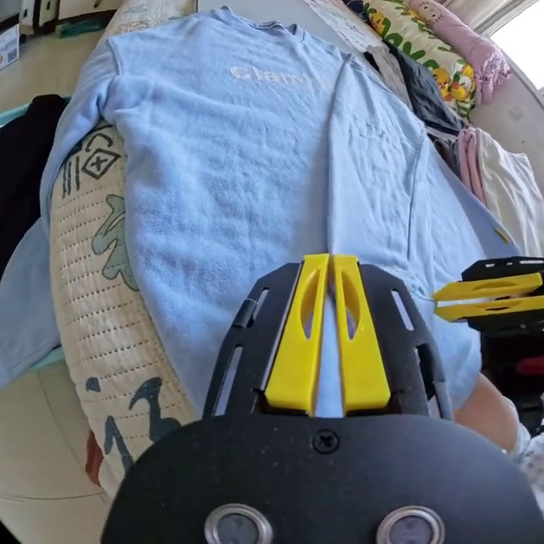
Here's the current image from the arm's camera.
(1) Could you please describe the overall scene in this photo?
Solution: A light blue sweatshirt is laid out on a bed with a cream, patterned quilted cover, and a black gripper with yellow fingers is in front of it. A second, similar gripper is visible at the right. Other clothes and fabric items lie around the bed, including something dark at the left and a patterned yellow and green item near the top.
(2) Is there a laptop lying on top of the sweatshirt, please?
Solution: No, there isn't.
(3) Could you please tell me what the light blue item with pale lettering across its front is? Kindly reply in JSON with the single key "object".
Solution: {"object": "sweatshirt"}
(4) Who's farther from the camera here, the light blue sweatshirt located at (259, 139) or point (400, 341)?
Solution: the light blue sweatshirt located at (259, 139)
